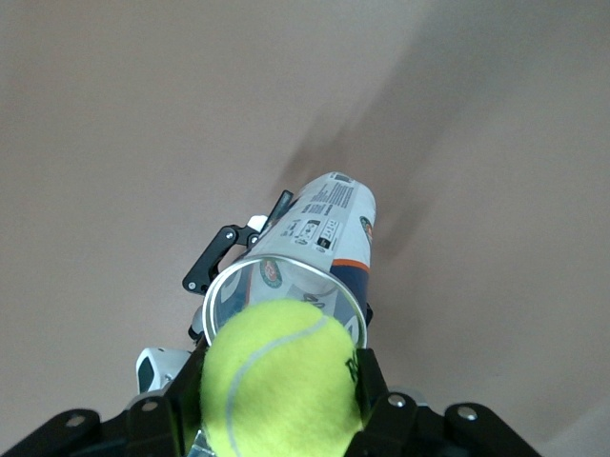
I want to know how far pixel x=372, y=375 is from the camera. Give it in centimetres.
13.0 cm.
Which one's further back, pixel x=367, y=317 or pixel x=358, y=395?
Pixel x=367, y=317.
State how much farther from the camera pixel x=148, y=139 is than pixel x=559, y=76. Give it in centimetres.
7.1 cm.
